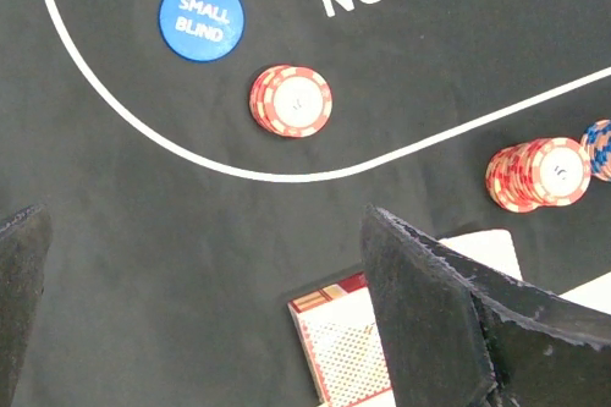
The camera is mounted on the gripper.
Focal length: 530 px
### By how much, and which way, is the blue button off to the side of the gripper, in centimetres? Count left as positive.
+1.1

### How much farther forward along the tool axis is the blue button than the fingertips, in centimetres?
16.9

